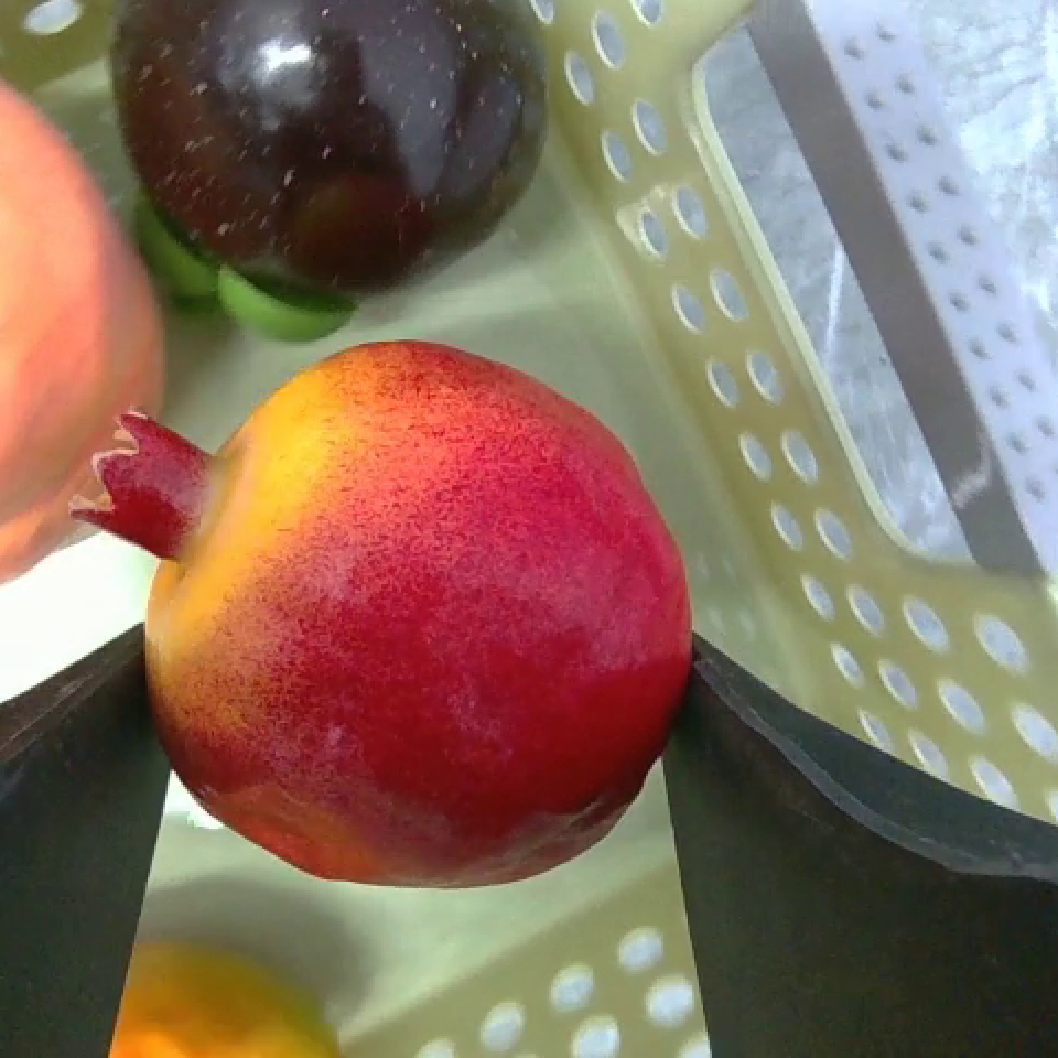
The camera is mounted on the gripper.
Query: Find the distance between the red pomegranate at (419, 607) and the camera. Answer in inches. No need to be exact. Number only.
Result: 4
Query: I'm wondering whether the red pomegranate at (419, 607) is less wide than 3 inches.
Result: yes
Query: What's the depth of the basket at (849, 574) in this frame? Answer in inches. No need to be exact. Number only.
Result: 6
